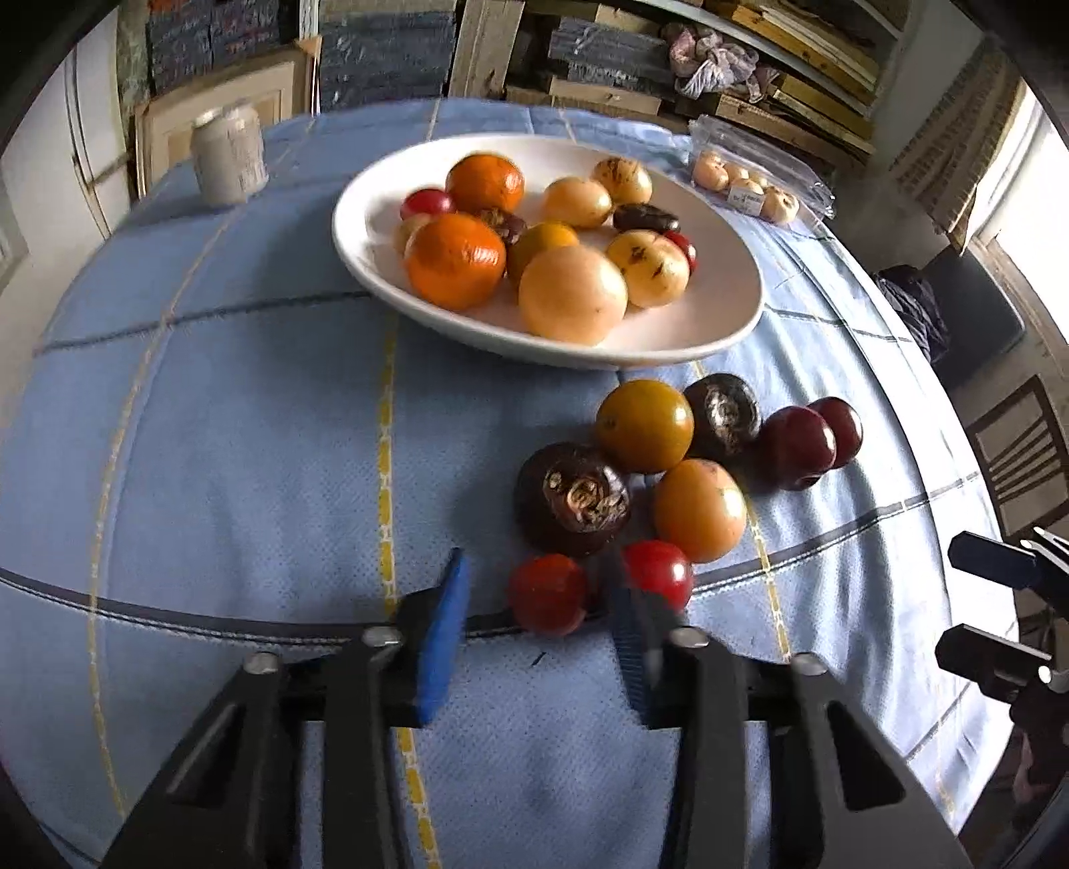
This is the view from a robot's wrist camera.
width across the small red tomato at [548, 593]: 2.5 cm
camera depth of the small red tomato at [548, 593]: 12.1 cm
